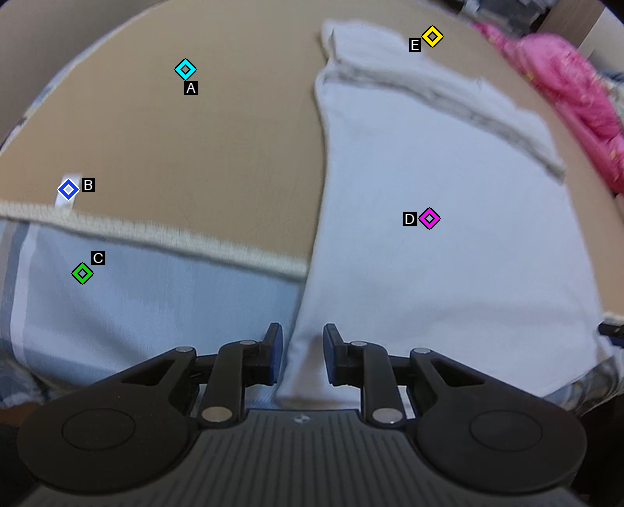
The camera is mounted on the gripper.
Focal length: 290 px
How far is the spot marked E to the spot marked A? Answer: 72.4 cm
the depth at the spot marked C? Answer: 16.5 cm
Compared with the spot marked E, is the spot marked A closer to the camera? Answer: yes
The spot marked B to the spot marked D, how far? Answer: 32.7 cm
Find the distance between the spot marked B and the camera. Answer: 18.9 cm
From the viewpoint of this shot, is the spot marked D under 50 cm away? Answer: yes
